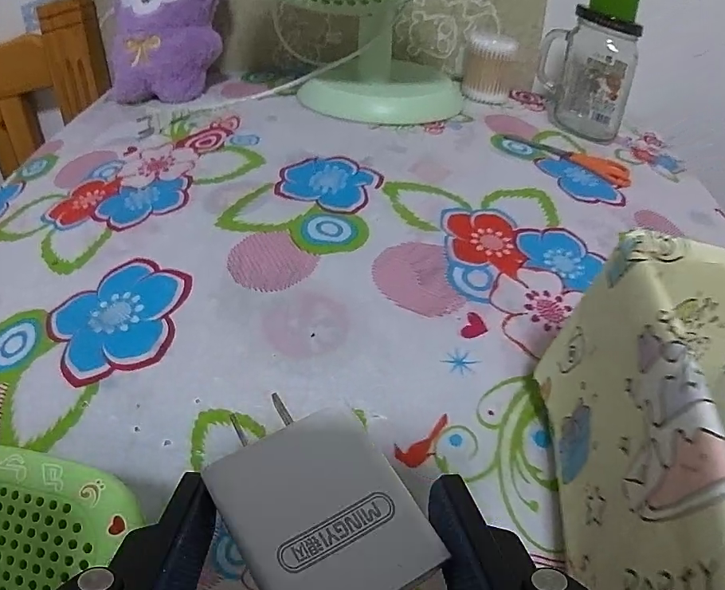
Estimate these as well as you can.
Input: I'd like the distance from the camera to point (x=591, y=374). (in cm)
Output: 16.4 cm
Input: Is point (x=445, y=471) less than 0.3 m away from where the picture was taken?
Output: yep
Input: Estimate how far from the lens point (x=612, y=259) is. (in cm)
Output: 16.0 cm
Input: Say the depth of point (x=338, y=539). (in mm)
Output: 90 mm
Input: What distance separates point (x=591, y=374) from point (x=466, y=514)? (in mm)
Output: 96 mm
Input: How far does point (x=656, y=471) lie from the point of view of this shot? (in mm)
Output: 109 mm
